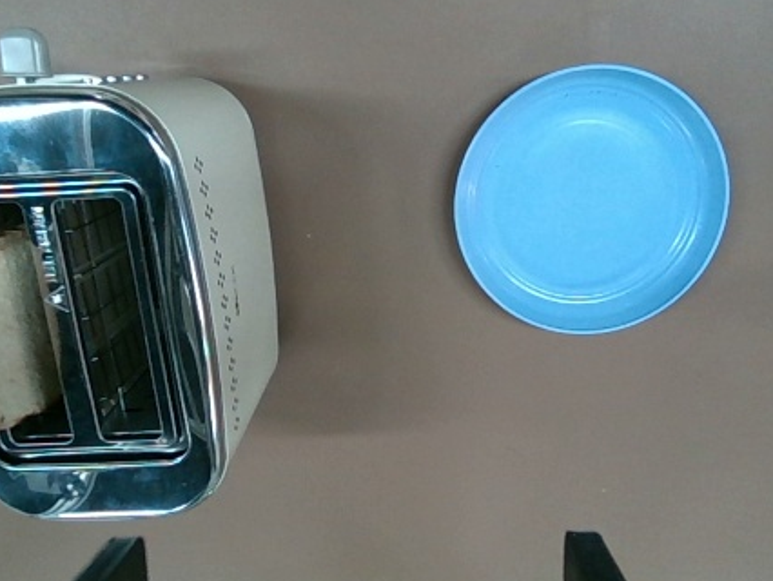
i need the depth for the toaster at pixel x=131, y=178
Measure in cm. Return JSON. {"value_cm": 35}
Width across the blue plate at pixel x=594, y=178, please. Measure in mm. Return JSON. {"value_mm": 198}
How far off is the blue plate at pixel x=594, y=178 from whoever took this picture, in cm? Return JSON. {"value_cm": 52}
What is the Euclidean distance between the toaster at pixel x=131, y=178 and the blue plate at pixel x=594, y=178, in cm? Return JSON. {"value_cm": 33}
